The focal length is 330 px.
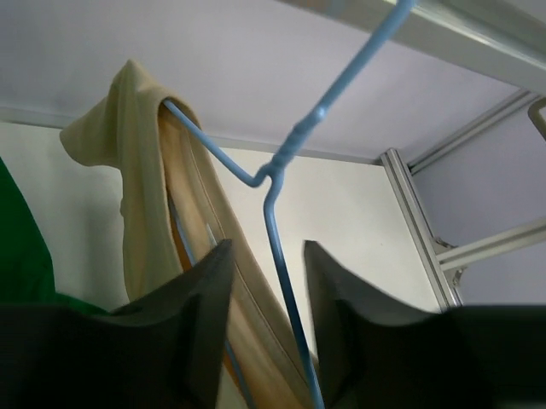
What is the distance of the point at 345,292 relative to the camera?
3.48 inches

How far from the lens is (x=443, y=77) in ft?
2.073

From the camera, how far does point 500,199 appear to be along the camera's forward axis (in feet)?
2.495

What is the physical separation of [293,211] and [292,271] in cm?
12.5

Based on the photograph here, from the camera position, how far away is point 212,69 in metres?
0.517

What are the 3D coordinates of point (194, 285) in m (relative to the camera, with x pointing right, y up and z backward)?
(-0.022, -0.022, -0.093)

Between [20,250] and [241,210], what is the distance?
0.350 m

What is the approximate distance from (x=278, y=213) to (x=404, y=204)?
0.368m

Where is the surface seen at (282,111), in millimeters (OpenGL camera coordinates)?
(16, 187, -644)

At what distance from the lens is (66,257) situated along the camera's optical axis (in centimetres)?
45.3

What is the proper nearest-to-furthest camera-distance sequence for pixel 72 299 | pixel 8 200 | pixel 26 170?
pixel 8 200, pixel 72 299, pixel 26 170

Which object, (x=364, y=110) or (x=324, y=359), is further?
(x=364, y=110)

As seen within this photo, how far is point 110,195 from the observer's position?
51.8cm

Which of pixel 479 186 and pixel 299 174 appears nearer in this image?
pixel 299 174

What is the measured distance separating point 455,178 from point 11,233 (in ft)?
2.988

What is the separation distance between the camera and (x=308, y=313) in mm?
586

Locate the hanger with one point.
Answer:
(275, 170)

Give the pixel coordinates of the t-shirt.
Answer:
[137, 170]

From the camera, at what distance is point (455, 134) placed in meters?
0.844
